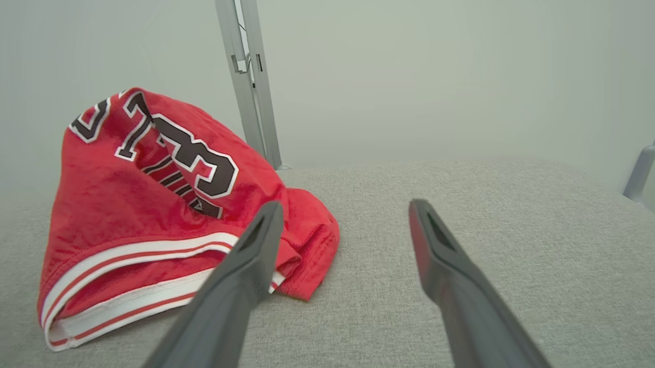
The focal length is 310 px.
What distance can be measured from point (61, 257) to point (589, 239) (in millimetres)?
446

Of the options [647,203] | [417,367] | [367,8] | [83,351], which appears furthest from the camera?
[647,203]

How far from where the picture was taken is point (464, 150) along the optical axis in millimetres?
770

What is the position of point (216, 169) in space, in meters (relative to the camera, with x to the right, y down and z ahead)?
(-0.092, -0.012, 0.259)

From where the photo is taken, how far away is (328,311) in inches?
9.29

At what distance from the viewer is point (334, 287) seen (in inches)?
10.03

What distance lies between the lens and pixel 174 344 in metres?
0.06

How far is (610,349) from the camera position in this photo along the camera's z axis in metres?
0.20

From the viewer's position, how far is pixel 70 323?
0.719ft

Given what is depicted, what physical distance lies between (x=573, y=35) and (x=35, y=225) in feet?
3.26

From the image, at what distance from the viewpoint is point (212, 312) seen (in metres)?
0.07

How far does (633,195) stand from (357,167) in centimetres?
86.3

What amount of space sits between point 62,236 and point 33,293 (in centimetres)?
10.9

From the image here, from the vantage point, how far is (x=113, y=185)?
229mm

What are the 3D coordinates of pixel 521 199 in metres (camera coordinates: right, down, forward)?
(0.225, 0.018, 0.356)

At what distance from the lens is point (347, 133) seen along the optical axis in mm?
750

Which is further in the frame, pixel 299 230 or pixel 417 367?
pixel 299 230

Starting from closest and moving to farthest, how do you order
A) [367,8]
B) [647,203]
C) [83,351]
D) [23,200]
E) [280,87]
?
[83,351] < [23,200] < [367,8] < [280,87] < [647,203]

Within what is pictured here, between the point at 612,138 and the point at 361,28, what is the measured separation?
688mm

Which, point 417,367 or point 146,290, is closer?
point 417,367

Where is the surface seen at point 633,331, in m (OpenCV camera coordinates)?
(0.217, 0.105, 0.208)

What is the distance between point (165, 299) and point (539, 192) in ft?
1.34

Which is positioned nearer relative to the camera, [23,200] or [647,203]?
[23,200]
